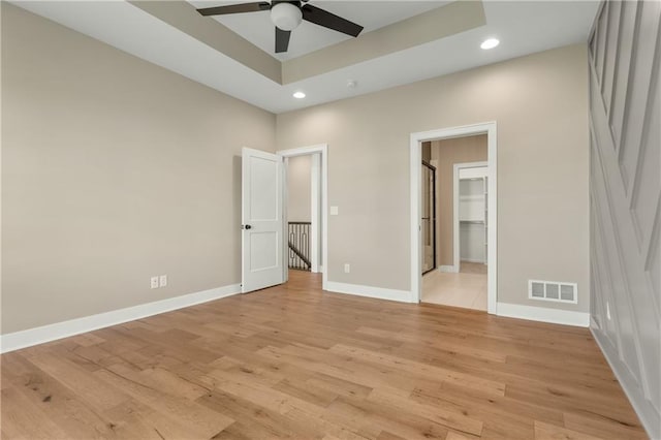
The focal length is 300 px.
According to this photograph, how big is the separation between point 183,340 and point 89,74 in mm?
2645

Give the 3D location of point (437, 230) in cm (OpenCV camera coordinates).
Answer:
(219, 22, 621)

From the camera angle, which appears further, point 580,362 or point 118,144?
point 118,144

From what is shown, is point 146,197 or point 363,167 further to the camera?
point 363,167

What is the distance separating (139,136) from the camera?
10.8 feet

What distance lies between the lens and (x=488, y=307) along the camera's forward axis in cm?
341

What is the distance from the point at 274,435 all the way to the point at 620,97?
280 cm

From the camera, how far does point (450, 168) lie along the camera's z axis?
20.3ft

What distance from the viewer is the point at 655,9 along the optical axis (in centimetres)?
140

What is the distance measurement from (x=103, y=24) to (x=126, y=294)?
256 centimetres

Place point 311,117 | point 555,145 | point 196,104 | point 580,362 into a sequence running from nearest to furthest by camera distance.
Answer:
point 580,362 → point 555,145 → point 196,104 → point 311,117

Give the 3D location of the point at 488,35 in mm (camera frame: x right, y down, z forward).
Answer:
(1475, -1727, 2848)

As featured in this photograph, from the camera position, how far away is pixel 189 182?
3.79 m

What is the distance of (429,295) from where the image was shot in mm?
4188

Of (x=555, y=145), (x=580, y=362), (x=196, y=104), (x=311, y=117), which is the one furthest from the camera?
(x=311, y=117)

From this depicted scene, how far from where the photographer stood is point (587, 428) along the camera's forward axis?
150cm

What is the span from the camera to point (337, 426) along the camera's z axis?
4.96ft

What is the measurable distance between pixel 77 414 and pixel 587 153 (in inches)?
172

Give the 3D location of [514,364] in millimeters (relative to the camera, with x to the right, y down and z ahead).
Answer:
(1317, 1029, 2172)

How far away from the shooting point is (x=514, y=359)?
224 cm

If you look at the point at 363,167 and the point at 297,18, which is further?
the point at 363,167

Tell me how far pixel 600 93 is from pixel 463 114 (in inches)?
50.6

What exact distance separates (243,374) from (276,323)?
3.34 feet
